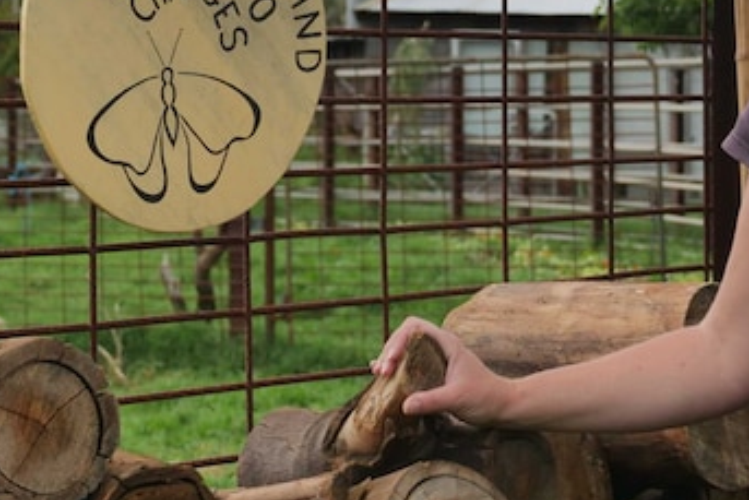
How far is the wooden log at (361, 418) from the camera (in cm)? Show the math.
Opposite edges: (236, 484), (444, 375)
Actual size ≈ 40.3 cm
Apparent size = sqrt((444 - 236)^2 + (484 - 375)^2) = 235 px
Focal length ≈ 1610 px
Distance = focal length * actual size / apparent size = 1610 * 40.3 / 235 = 276.1 cm
